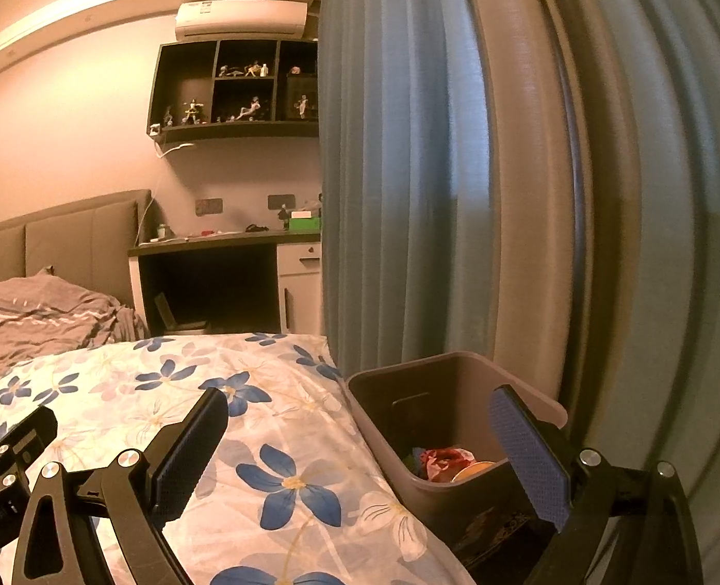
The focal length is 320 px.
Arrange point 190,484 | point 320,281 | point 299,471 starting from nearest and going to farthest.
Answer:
point 190,484 < point 299,471 < point 320,281

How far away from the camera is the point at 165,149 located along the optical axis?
4.887ft

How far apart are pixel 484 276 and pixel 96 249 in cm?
184.5

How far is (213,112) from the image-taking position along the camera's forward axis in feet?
4.619

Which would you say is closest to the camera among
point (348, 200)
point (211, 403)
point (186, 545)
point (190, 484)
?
point (190, 484)

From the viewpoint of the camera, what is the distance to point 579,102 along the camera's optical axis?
299 millimetres

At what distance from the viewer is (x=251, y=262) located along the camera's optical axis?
1.618 metres

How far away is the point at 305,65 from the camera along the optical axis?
1.578 metres

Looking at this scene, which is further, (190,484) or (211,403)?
(211,403)

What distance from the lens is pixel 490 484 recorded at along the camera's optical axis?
255mm

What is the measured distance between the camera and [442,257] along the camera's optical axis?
0.762 metres

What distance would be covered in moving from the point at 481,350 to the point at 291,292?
1041 millimetres

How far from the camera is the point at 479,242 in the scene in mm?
629

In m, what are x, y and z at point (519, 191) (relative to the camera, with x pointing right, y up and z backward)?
(0.271, 0.174, -0.472)

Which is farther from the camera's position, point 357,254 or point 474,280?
point 357,254

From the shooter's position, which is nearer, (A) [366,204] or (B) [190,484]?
(B) [190,484]

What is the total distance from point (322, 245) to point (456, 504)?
1322 mm

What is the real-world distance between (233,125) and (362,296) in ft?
4.068

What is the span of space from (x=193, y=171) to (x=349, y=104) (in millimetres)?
1174

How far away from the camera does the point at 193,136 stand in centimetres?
150.1

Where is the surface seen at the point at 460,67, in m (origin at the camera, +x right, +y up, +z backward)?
(0.226, 0.507, -0.556)

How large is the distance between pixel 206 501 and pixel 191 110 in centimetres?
197.7

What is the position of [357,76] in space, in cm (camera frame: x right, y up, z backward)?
(-0.6, 77.7, -95.2)
